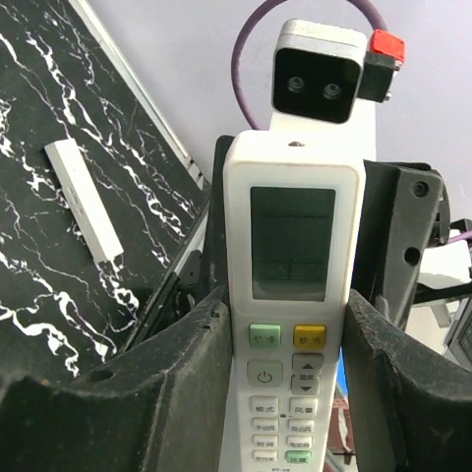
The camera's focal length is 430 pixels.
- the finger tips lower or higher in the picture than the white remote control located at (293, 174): lower
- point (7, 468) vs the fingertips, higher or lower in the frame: lower
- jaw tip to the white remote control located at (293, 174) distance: 57mm
